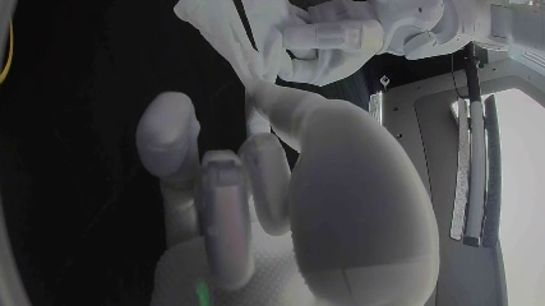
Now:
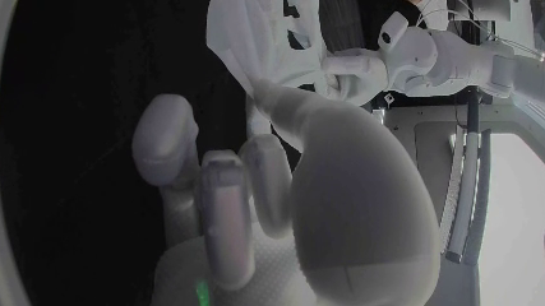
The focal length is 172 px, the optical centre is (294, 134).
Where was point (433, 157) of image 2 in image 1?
[437, 130]
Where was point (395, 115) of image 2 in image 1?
[392, 96]
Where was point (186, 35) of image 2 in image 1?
[162, 69]
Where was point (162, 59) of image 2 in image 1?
[141, 100]
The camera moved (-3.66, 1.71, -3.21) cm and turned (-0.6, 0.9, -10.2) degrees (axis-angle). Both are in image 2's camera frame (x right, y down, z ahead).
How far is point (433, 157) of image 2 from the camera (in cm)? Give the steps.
In image 1: (437, 130)
Lens distortion: too large to triangulate
Estimated depth: about 164.9 cm
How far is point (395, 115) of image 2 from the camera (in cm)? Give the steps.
In image 1: (392, 96)
Lens distortion: too large to triangulate
Estimated depth: about 257.1 cm
